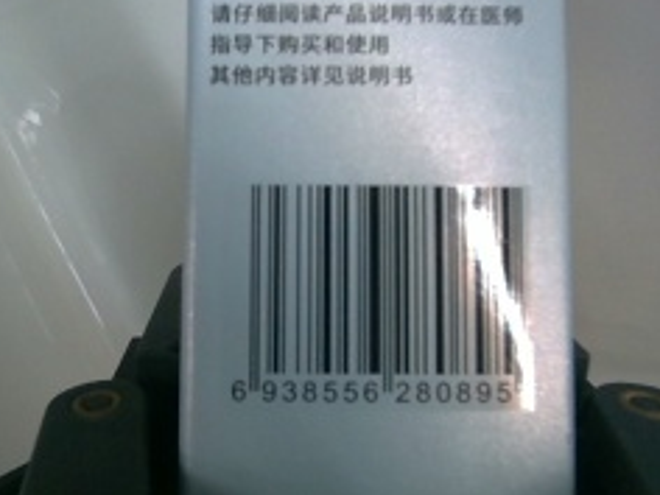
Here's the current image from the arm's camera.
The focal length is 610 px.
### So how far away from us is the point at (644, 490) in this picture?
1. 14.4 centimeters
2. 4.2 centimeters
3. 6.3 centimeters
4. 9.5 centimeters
3.

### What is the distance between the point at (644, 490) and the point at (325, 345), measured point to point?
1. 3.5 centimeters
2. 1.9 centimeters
1.

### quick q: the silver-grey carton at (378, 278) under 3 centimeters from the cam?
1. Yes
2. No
2.

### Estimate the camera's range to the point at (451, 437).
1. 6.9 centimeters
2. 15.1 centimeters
1.

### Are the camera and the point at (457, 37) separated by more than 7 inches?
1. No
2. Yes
1.

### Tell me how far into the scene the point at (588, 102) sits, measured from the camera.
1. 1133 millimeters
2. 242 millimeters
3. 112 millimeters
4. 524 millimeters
2.

